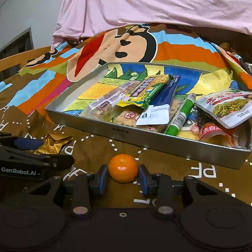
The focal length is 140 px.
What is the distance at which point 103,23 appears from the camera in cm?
63.2

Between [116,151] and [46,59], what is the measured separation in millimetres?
654

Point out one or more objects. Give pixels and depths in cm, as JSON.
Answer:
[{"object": "mandarin", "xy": [123, 168], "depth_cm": 13.0}]

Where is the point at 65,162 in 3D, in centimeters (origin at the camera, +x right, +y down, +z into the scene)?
(-7.5, 4.5, 16.4)

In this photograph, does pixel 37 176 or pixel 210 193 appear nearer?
pixel 210 193

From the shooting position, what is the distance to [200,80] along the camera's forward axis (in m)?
0.306

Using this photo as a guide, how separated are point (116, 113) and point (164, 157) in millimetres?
101

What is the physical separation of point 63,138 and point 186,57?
15.39 inches

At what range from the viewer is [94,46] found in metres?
0.470

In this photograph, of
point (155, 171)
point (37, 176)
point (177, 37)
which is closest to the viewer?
point (37, 176)

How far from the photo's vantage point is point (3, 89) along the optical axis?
356 millimetres

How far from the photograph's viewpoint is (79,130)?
0.791 feet

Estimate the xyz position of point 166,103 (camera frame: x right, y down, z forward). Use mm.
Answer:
(59, -33, 203)

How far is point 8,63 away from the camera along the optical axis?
46.1 cm

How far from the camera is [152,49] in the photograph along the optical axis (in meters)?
0.423

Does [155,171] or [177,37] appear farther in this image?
[177,37]

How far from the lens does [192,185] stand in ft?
0.248

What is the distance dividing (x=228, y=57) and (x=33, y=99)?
55.2 centimetres
